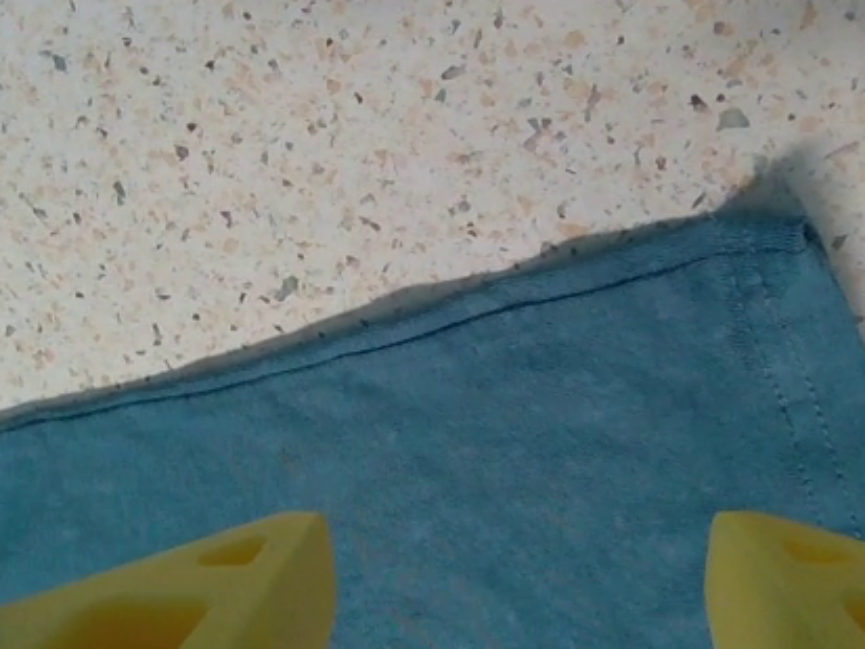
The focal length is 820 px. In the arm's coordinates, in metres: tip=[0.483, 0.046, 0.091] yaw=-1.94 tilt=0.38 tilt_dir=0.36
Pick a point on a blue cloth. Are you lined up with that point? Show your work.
Blue cloth: pixel (524, 449)
Spot straight below the gripper: (610, 353)
Error right in the picture ≈ -0.018 m
Error up in the picture ≈ -0.023 m
Picture right, in the arm's axes = (cos(yaw), sin(yaw)) = (cos(-1.94), sin(-1.94)) = (-0.361, -0.933)
Picture up, in the arm's axes = (-sin(yaw), cos(yaw)) = (0.933, -0.361)
Move = error right × picture right + error up × picture up = -0.018 × (-0.361, -0.933) + (-0.023) × (0.933, -0.361) = (-0.015, 0.025) m
New position = tip + move = (0.483, 0.046) + (-0.015, 0.025) = (0.468, 0.071) m
Distance to move = √((-0.015)² + 0.025²) = 0.029 m
Lined up (within 0.02 m)? 0.029 ≥ 0.02, so no
